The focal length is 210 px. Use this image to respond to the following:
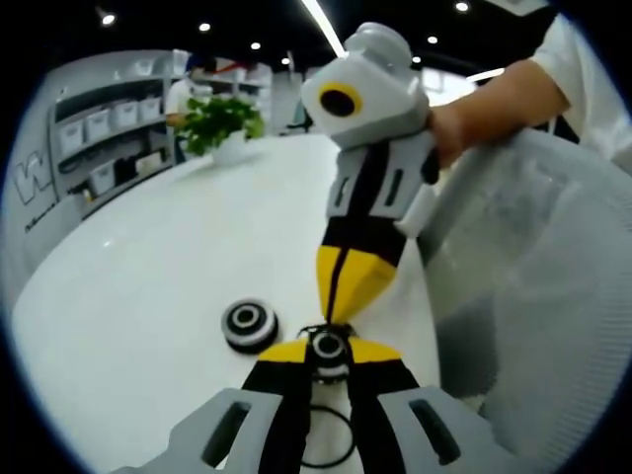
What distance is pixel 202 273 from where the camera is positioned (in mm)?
209

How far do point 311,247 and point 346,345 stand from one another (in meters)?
0.14

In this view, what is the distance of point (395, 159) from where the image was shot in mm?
120

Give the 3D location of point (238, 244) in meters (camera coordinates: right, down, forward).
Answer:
(-0.108, 0.002, 0.255)

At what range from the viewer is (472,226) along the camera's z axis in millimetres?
191

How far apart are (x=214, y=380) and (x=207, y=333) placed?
45mm

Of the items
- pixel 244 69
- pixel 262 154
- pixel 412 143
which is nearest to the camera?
pixel 412 143

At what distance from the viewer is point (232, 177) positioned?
1.815ft

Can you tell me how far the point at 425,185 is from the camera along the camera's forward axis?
10.3 cm

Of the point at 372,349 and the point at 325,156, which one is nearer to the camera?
the point at 372,349

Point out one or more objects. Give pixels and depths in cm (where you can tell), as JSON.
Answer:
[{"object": "thin black rubber ring", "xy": [348, 447]}, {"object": "small silver metal wheel", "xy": [328, 346], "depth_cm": 12.2}]

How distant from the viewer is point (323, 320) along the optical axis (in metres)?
0.16

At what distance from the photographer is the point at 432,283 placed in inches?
8.29

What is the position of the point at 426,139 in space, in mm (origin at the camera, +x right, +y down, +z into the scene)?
(63, -63, 107)

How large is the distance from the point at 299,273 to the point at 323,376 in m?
0.11

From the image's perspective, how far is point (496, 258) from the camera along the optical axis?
5.92 inches

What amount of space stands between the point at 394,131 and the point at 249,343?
169mm

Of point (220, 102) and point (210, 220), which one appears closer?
point (210, 220)
